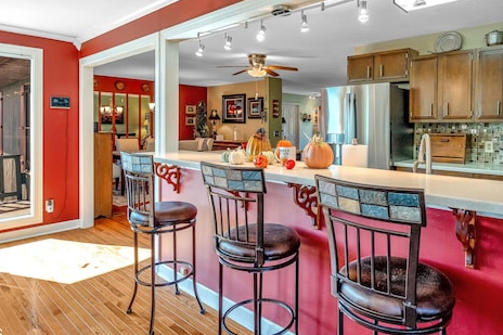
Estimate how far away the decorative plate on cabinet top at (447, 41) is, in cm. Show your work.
Endpoints: (435, 41), (463, 41)
True span ≈ 32.7 cm
Span in the image = 463 − 435 = 28 px
Focal length ≈ 350 px
Distance = focal length × true span / span in the image = 350 × 32.7 / 28 = 408.8 cm
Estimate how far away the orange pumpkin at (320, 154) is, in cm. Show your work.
Endpoints: (317, 135), (317, 169)
True span ≈ 19.2 cm
Span in the image = 169 − 135 = 34 px
Distance = focal length × true span / span in the image = 350 × 19.2 / 34 = 197.6 cm
